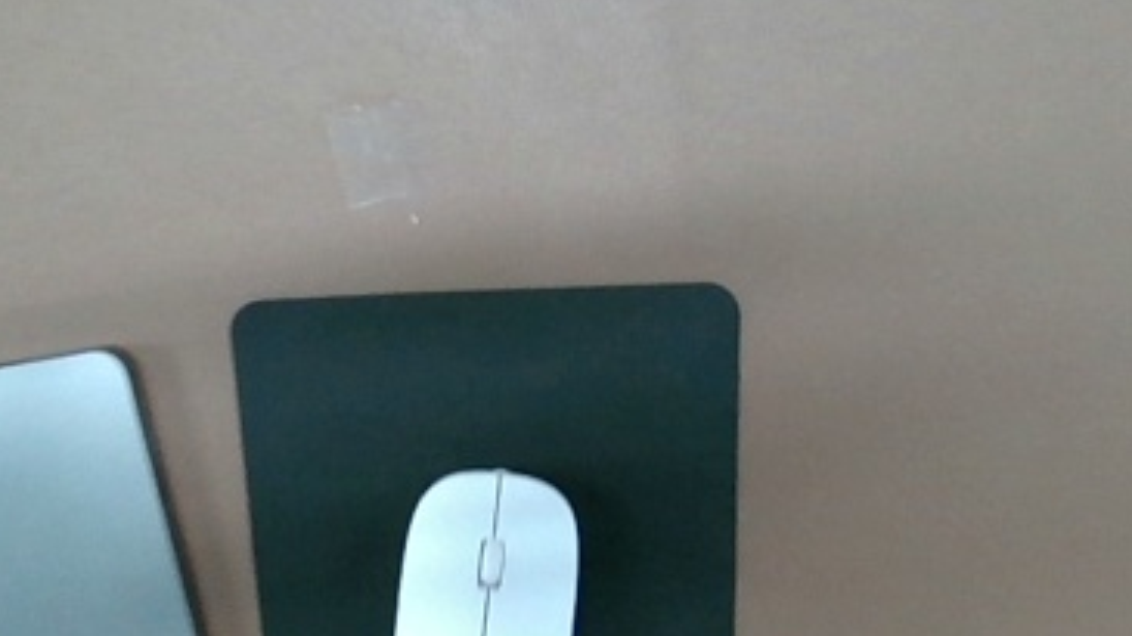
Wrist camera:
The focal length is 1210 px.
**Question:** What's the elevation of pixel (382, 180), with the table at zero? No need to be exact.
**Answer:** approximately 0 mm

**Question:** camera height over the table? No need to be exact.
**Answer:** approximately 382 mm

